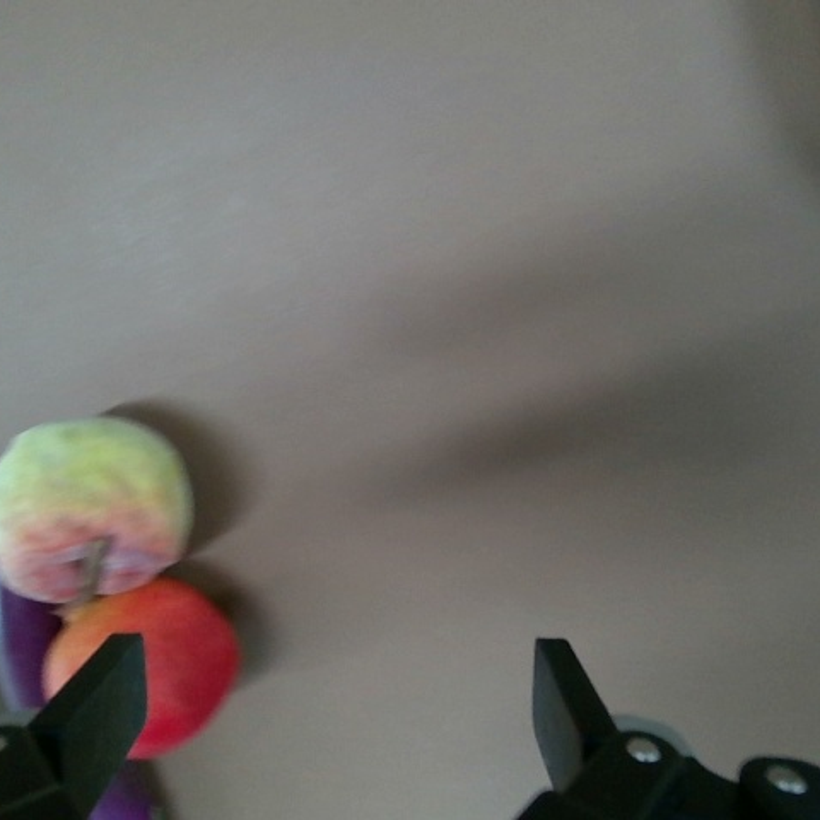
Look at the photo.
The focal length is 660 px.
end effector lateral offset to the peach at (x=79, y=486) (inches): 4.1 to the left
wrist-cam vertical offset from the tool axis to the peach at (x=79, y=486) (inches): 0.9 up
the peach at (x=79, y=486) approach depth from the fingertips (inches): 3.5
